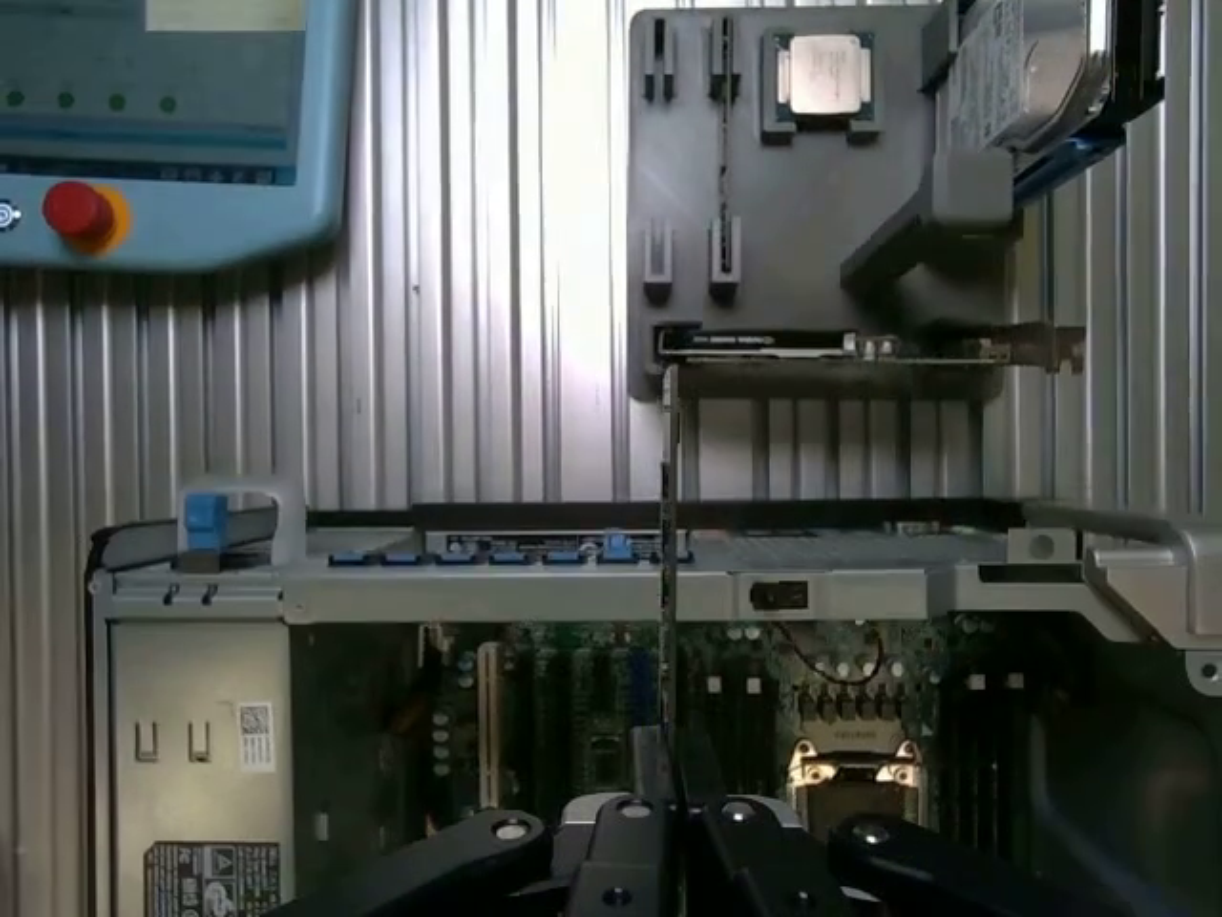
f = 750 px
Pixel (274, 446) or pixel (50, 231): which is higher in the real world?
pixel (50, 231)
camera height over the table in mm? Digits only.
427
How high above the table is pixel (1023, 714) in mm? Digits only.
21
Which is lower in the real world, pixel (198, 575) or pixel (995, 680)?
pixel (995, 680)
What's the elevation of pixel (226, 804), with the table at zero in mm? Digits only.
165
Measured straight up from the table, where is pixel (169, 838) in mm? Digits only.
165
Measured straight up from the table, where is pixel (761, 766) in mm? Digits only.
20
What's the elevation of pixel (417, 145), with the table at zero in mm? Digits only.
0
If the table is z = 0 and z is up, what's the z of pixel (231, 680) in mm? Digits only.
165
